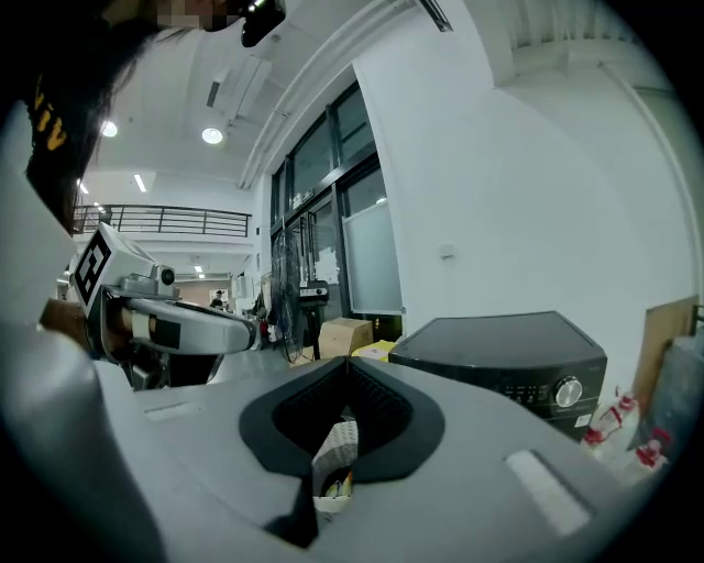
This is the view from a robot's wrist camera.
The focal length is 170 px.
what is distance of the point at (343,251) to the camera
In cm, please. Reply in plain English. Seen from the camera, the point at (343,251) lies at a depth of 205.2 cm.
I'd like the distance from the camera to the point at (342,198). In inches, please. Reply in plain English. In this image, the depth of the point at (342,198) is roughly 83.3 in.
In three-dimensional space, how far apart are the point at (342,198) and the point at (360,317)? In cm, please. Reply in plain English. Between the point at (342,198) and the point at (360,317), the distance is 158.4 cm.
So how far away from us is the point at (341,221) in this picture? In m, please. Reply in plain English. The distance between the lens and the point at (341,221) is 2.069 m.
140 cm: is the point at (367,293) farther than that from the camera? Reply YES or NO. YES
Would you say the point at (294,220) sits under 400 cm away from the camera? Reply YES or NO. YES
